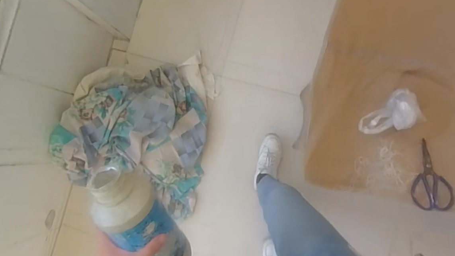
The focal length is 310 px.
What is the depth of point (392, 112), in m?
0.82
